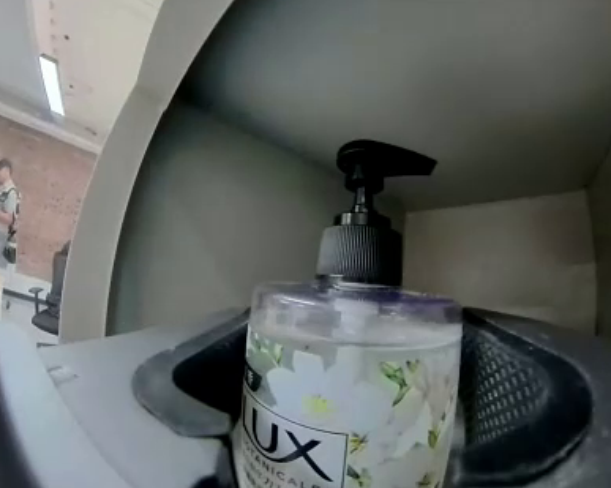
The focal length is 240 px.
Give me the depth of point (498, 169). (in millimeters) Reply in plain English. Maybe 172 mm.
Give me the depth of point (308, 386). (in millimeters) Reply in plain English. Maybe 79 mm.
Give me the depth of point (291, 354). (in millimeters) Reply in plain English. Maybe 82 mm.
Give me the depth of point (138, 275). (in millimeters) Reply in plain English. Maybe 134 mm.
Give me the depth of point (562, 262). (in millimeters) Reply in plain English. Maybe 197 mm.
